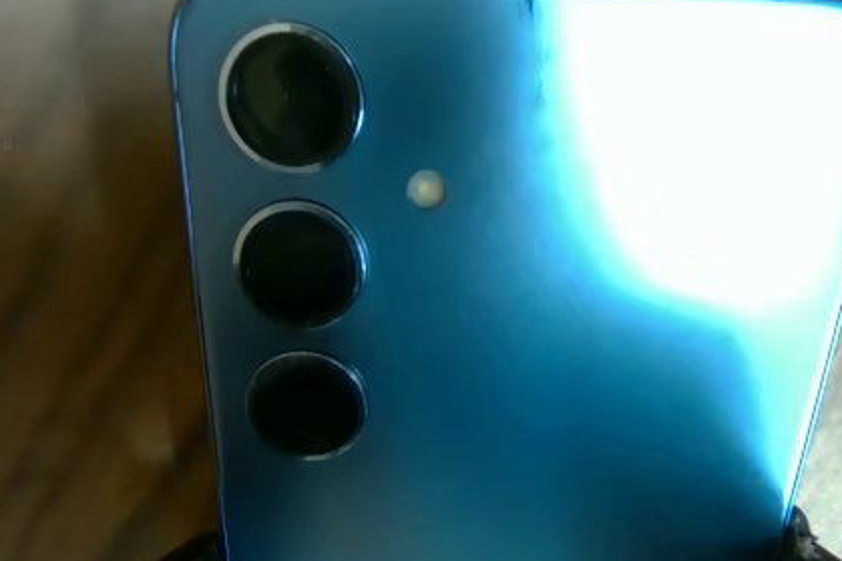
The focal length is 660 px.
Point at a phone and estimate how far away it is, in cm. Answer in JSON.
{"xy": [535, 173], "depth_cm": 6.9}
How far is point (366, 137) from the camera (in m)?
0.07
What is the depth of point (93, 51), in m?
0.07
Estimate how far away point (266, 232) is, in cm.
7.0
